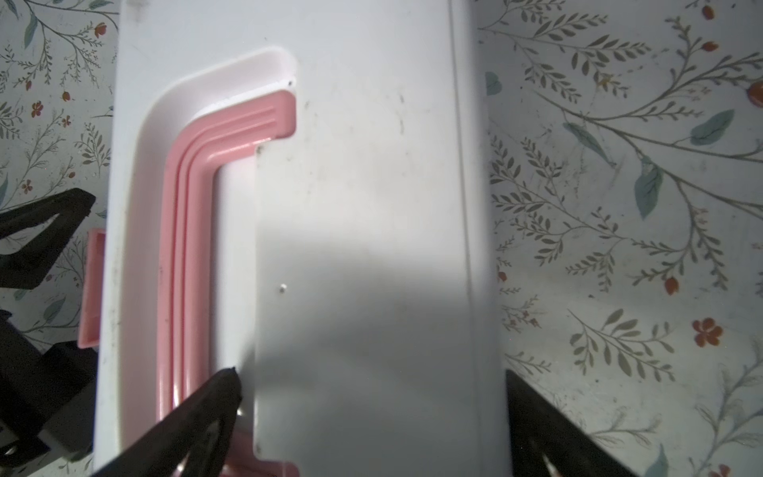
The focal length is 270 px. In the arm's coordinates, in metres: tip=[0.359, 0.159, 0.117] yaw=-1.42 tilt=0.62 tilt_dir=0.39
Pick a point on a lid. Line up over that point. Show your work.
Lid: pixel (363, 207)
Where the gripper would land: (365, 385)
Offset right in the image ≈ 0.003 m
Offset up in the image ≈ 0.056 m
Image right, in the arm's axes = (cos(yaw), sin(yaw)) = (cos(-1.42), sin(-1.42)) = (0.150, -0.989)
Image up, in the arm's axes = (-sin(yaw), cos(yaw)) = (0.989, 0.150)
Move = offset right × image right + offset up × image up = 0.003 × (0.150, -0.989) + 0.056 × (0.989, 0.150) = (0.056, 0.005) m
New position = tip + move = (0.359, 0.159) + (0.056, 0.005) = (0.415, 0.164) m
Distance to move = √(0.056² + 0.005²) = 0.056 m
Lined up already (within 0.02 m)? 0.056 ≥ 0.02, so no
